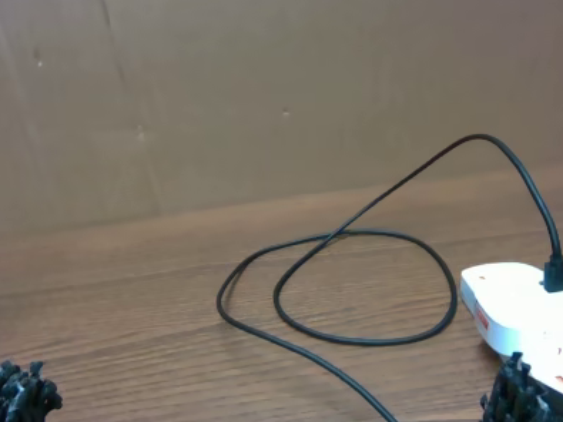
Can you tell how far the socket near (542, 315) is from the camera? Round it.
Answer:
Around 29 cm.
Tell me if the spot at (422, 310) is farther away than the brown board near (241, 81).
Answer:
no
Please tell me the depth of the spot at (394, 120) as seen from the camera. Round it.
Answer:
61 cm or so.
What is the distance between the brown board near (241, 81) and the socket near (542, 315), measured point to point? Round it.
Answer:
Looks like 42 cm.
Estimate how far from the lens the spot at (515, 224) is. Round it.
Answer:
That's 49 cm.
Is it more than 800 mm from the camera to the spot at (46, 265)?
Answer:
no
